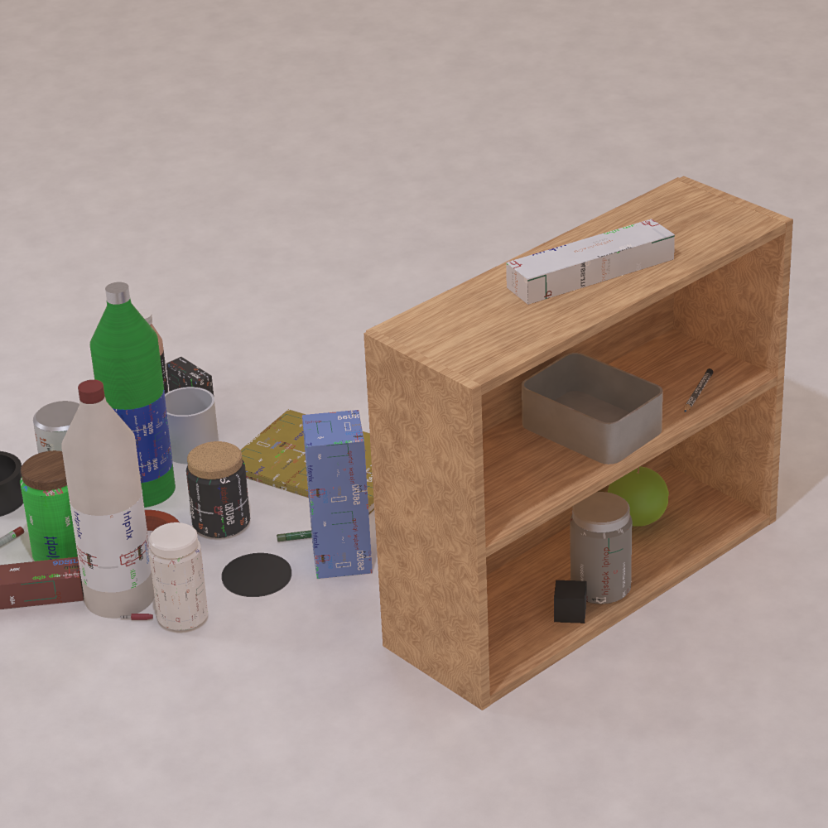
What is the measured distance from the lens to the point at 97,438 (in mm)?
2605

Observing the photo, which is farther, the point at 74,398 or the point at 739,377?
the point at 74,398

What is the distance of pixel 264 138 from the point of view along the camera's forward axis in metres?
3.898

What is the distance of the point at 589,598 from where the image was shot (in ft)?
8.807

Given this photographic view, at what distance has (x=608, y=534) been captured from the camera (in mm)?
2634

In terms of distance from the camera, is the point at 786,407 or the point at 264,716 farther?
the point at 786,407

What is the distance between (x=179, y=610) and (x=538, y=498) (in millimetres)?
479

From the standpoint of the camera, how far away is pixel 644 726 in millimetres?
2517

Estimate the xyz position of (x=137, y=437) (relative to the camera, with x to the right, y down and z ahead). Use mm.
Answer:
(-361, 31, 2875)

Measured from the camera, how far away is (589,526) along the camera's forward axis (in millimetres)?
2632

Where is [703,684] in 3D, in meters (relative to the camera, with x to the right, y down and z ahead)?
(0.339, 0.316, 2.576)

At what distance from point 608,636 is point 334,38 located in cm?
193.5

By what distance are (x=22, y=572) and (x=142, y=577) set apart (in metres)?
0.157

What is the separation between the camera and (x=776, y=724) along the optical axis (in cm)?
251.0

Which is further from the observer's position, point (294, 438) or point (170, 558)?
point (294, 438)

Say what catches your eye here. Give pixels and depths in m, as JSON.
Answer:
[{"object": "jar", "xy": [602, 546], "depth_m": 2.639}, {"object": "coaster", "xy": [256, 575], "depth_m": 2.788}]

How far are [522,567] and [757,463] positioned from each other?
0.333m

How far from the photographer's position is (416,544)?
8.257ft
